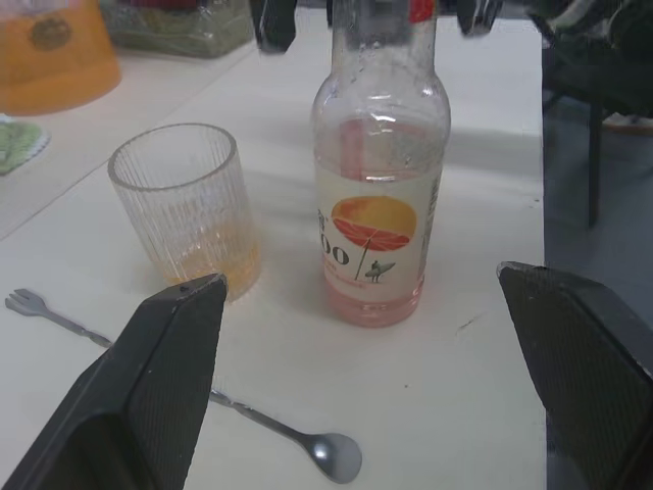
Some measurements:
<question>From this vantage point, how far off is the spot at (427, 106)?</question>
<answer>16.2 centimetres.</answer>
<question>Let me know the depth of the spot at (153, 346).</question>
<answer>6.5 centimetres.</answer>
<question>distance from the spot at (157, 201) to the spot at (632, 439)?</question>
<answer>19.4 centimetres.</answer>
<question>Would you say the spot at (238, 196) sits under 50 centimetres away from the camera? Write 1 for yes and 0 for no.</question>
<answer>1</answer>
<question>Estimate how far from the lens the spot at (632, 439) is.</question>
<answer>6.0 centimetres.</answer>
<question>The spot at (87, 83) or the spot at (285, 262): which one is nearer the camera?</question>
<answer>The spot at (285, 262).</answer>
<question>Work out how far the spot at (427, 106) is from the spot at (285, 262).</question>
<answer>15.3 centimetres.</answer>
